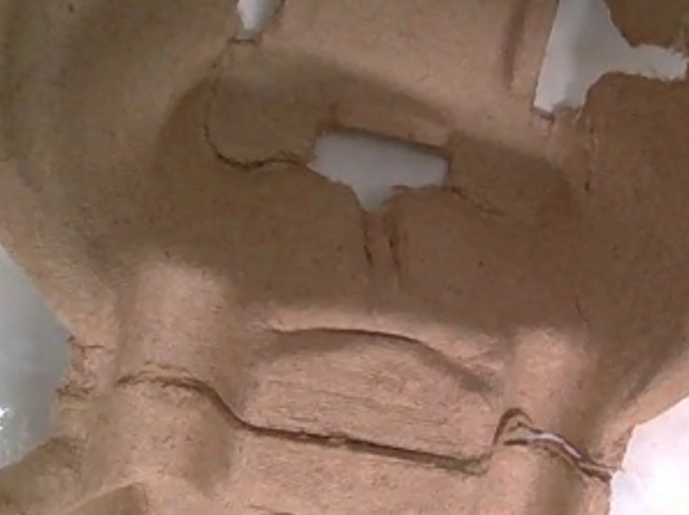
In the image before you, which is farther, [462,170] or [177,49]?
[462,170]

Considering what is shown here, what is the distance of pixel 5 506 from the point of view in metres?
0.112

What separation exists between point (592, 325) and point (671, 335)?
0.012 m

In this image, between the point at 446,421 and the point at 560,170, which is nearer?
the point at 446,421

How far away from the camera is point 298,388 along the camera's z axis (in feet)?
0.364

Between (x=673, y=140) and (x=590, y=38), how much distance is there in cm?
3.2

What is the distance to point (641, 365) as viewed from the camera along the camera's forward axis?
0.382 ft

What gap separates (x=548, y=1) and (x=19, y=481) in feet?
0.326

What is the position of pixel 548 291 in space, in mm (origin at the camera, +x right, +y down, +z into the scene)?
(30, 5, 132)

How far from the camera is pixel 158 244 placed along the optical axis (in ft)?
0.383

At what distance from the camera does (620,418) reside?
0.117 m

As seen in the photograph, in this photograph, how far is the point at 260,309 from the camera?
4.44 inches

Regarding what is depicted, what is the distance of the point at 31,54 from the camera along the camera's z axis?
0.101 m

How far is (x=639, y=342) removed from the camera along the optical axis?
11.8 cm

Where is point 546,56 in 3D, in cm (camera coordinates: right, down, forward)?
(3.3, -3.2, 14.6)

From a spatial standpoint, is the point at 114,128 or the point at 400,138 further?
the point at 400,138

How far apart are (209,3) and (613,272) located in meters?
0.067

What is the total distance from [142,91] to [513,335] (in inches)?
2.25

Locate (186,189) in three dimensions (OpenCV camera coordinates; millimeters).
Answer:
(-21, -9, 131)

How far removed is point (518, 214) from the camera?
0.491ft

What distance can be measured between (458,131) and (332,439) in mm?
58
